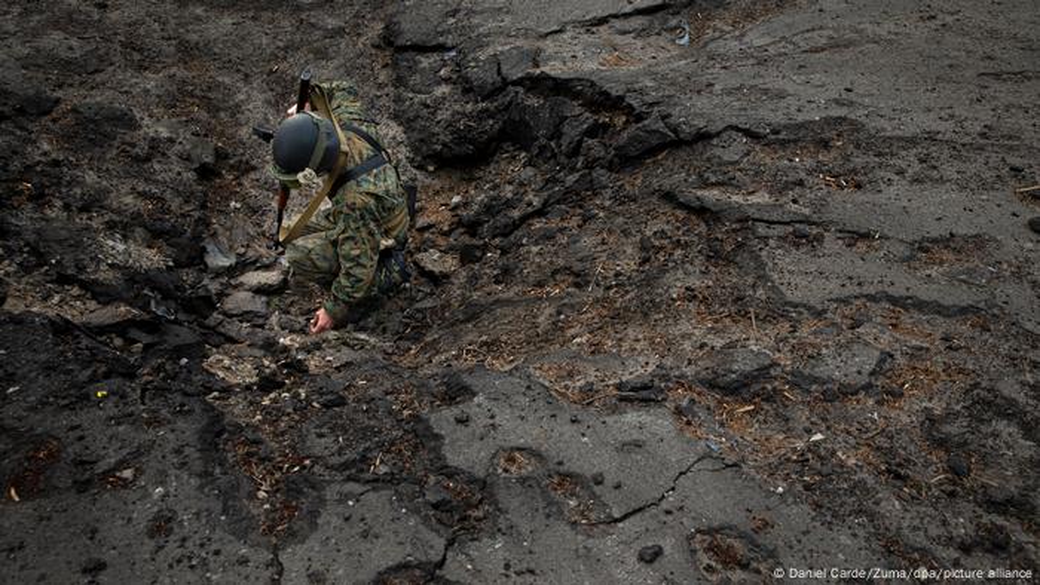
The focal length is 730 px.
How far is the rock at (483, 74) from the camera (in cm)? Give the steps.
Edge pixels: (473, 58), (487, 97)
Physical size ≈ 29.4 cm
Size in the image = sqrt((487 - 473)^2 + (97 - 58)^2) = 41 px
Depth = focal length * physical size / size in the image = 730 * 29.4 / 41 = 523.5 cm
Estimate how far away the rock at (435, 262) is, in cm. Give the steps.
Edge pixels: (413, 256), (456, 270)
Physical size ≈ 27.5 cm
Size in the image = sqrt((456 - 413)^2 + (270 - 256)^2) = 45 px
Depth = focal length * physical size / size in the image = 730 * 27.5 / 45 = 446.1 cm
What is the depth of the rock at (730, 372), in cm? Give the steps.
Edge pixels: (695, 374), (774, 366)
Physical size ≈ 33.0 cm
Size in the image = sqrt((774 - 695)^2 + (374 - 366)^2) = 79 px
Depth = focal length * physical size / size in the image = 730 * 33.0 / 79 = 304.9 cm
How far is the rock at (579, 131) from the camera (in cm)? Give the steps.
Edge pixels: (587, 113), (562, 153)
Physical size ≈ 29.4 cm
Size in the image = sqrt((587 - 562)^2 + (153 - 113)^2) = 47 px
Depth = focal length * physical size / size in the image = 730 * 29.4 / 47 = 456.6 cm
